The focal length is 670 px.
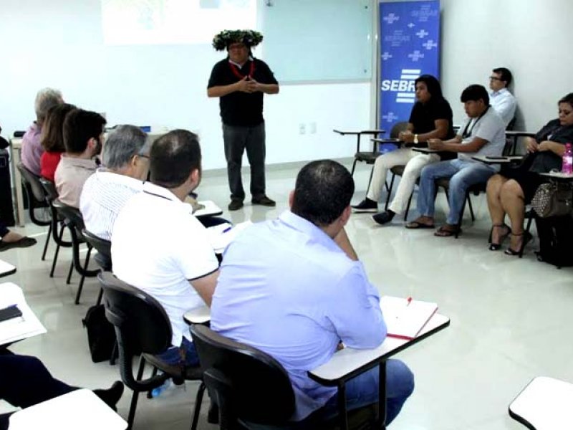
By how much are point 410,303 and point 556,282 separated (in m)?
2.50

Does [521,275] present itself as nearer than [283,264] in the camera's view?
No

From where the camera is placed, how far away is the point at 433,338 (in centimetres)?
358

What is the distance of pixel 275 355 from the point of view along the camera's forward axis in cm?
189

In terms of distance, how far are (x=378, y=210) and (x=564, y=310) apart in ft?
8.67

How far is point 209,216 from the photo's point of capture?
368 cm

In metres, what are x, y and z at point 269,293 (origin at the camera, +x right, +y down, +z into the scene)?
(-0.05, 0.22, 1.86)

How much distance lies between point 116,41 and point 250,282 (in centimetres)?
588

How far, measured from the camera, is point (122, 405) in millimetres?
2935

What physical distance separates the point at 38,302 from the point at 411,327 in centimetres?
283

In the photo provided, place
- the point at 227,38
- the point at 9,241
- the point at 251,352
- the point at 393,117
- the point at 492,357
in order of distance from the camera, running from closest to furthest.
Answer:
the point at 251,352, the point at 492,357, the point at 9,241, the point at 227,38, the point at 393,117

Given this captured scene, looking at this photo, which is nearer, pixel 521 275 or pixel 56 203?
pixel 56 203

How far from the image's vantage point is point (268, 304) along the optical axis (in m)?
1.86

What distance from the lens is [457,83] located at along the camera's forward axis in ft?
25.4

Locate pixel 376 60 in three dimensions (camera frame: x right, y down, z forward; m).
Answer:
(1.16, -1.99, 8.62)

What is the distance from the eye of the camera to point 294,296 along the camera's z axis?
1824 millimetres

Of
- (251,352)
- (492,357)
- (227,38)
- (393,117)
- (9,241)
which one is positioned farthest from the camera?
(393,117)

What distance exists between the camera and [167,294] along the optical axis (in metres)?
2.40

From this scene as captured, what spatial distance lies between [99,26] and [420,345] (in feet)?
17.0

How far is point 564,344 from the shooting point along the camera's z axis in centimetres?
349

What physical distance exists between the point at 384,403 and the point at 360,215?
4216 mm

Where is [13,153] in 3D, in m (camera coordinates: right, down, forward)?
(-2.49, -0.56, 6.07)
